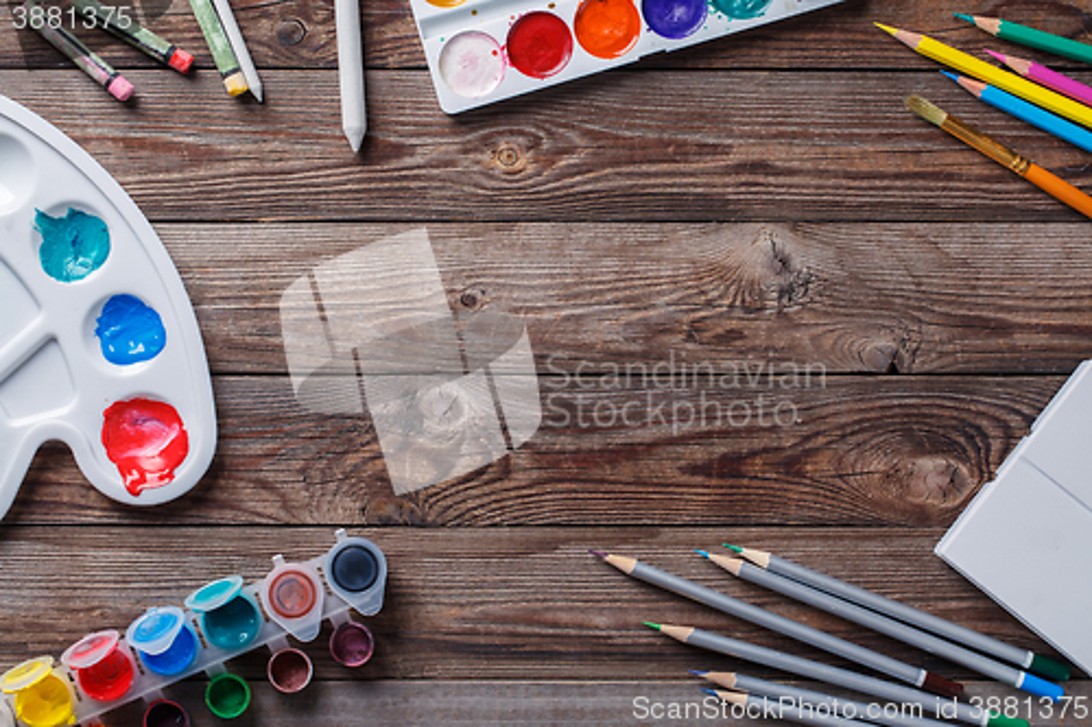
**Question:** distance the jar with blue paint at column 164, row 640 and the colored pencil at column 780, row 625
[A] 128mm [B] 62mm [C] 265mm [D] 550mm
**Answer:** C

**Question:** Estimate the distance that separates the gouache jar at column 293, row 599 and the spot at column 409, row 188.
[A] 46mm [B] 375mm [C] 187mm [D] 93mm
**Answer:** C

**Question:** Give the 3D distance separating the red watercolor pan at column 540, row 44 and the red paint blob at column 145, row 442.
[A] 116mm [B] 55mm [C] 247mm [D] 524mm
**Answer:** C

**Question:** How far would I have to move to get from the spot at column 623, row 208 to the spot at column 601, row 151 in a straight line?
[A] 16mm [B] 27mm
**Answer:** B

